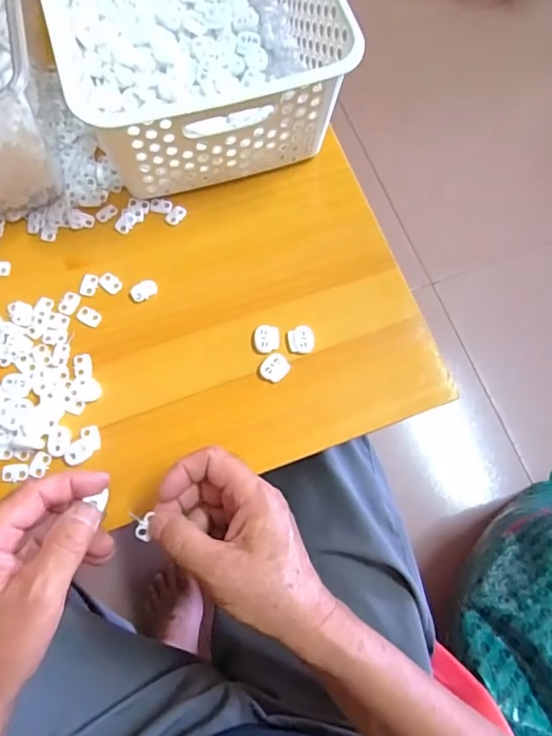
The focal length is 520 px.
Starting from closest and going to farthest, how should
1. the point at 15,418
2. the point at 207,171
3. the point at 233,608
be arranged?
1. the point at 233,608
2. the point at 15,418
3. the point at 207,171

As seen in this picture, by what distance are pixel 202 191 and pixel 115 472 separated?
0.250 m

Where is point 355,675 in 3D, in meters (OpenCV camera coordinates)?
(0.046, 0.178, 0.299)

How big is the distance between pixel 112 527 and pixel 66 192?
278mm

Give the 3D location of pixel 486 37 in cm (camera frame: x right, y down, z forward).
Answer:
(49.6, -77.9, 121.5)

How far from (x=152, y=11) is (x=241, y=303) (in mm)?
265

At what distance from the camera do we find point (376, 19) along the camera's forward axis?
130.3 centimetres

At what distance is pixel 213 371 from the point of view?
411 mm

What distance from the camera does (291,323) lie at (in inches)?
16.55

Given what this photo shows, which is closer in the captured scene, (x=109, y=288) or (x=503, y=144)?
(x=109, y=288)

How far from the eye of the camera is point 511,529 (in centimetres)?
70.2

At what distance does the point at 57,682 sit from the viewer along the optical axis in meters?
0.434

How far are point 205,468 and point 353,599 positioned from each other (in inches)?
7.71

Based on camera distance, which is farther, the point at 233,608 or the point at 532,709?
the point at 532,709

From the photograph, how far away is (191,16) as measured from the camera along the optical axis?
0.445 meters

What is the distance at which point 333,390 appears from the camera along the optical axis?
0.406m

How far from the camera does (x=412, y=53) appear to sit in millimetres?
1321

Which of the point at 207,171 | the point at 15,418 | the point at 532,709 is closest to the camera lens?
the point at 15,418

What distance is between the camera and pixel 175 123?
0.359 metres

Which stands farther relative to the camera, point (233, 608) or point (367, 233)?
point (367, 233)

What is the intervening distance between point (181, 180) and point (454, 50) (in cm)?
117.5

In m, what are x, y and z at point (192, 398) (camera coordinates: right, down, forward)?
(-0.066, 0.024, 0.405)
